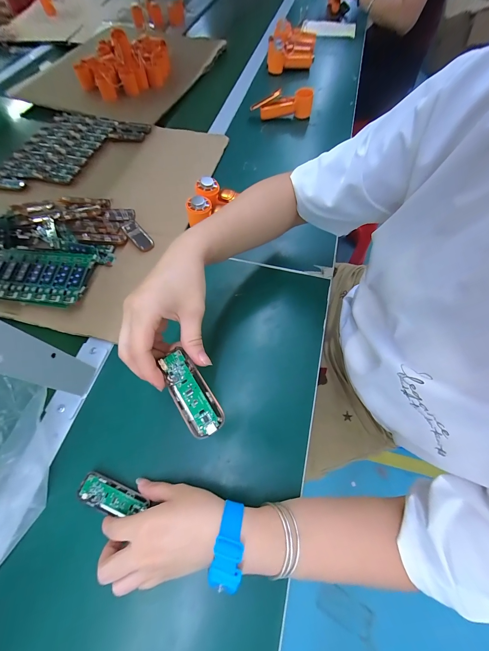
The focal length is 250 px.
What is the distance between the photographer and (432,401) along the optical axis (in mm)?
217

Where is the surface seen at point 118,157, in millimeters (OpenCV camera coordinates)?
(-284, -380, 558)

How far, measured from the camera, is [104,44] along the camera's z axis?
69.9cm

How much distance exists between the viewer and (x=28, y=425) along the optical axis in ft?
1.023

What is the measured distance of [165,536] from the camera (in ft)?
0.728

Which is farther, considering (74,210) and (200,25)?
(200,25)

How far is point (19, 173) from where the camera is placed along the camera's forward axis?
0.518 metres

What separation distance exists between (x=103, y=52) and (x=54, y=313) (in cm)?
83.4

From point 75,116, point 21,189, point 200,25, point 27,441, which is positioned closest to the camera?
point 27,441

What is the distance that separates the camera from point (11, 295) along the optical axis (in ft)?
1.218

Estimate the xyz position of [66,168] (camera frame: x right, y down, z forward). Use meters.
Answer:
(-0.380, -0.337, 0.530)

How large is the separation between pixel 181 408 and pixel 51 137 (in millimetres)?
735

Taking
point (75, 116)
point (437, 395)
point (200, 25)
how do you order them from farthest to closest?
point (200, 25) > point (75, 116) > point (437, 395)

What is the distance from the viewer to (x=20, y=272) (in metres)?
0.384

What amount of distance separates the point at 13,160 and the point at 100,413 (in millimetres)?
598

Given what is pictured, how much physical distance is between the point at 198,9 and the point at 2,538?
5.679 ft

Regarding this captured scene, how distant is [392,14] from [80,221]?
121.8 centimetres

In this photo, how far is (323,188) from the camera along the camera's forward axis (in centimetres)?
28.9

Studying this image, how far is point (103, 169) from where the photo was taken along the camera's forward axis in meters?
0.553

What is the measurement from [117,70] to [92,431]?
892 millimetres

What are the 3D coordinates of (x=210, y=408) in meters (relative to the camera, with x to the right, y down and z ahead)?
(-0.029, 0.072, 0.213)

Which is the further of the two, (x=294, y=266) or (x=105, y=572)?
(x=294, y=266)
